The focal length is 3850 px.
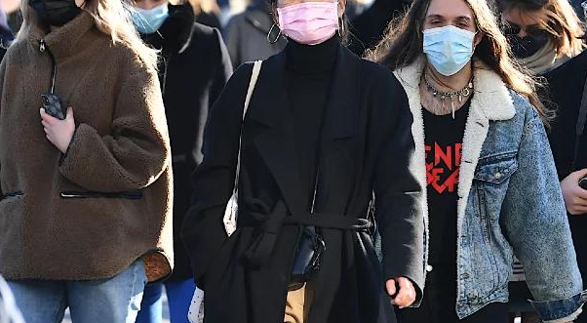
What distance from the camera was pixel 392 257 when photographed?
11.1 metres

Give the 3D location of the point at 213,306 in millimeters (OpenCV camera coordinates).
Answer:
(-231, 418, 11085)

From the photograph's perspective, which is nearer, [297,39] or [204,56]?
[297,39]

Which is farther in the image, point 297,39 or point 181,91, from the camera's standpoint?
point 181,91

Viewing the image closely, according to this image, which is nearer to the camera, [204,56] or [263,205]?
[263,205]

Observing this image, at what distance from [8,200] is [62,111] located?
338 mm

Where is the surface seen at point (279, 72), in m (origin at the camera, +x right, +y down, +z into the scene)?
(-0.04, -0.26, 11.41)

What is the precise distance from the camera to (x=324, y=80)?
1146cm

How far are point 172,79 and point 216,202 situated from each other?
3363mm

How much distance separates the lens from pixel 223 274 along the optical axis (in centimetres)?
1107

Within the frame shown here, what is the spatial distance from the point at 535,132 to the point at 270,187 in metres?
1.43

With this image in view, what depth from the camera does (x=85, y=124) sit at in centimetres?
1247

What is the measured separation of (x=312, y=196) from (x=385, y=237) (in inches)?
9.6

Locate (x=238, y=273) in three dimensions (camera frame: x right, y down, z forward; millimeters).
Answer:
(-157, 320, 11003)

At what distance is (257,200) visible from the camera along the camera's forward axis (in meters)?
11.1

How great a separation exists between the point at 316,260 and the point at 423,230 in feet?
1.47

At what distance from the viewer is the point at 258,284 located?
10.9 meters

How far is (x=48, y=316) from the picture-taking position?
41.0 feet

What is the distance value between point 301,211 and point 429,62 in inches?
65.2

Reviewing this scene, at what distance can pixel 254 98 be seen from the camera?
1135cm

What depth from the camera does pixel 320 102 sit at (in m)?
11.4
